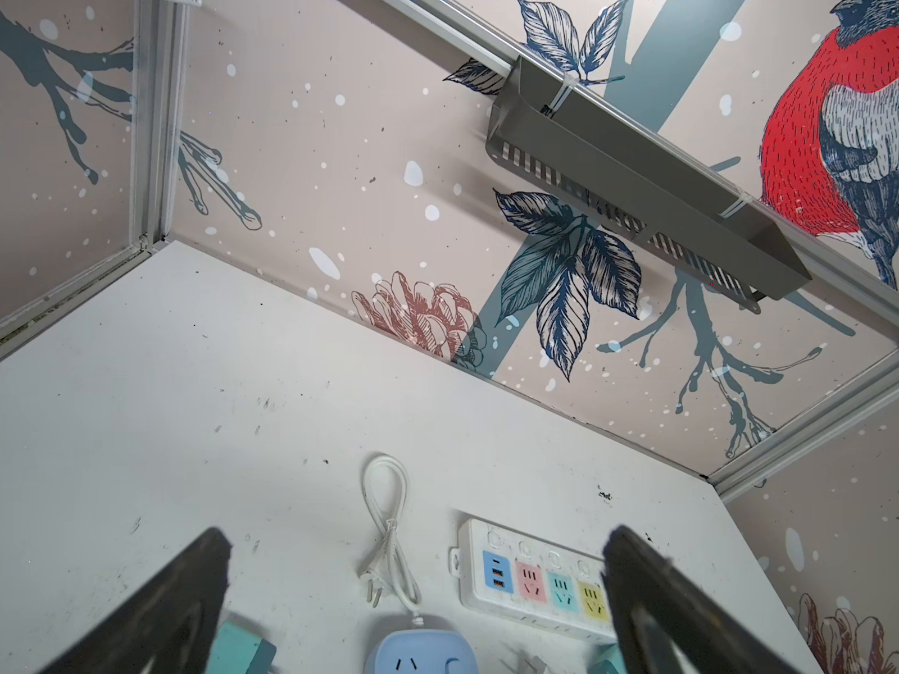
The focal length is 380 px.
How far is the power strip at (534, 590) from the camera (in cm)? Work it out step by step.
Physical size: about 8.8 cm
Edge pixels: (524, 623), (549, 544)
Size in pixels = sqrt((549 - 524)^2 + (623 - 544)^2) = 83 px
Depth = focal length * physical size / size in pixels = 380 * 8.8 / 83 = 40.3 cm
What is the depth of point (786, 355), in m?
0.668
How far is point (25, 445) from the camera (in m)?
0.324
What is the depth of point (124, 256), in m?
0.578
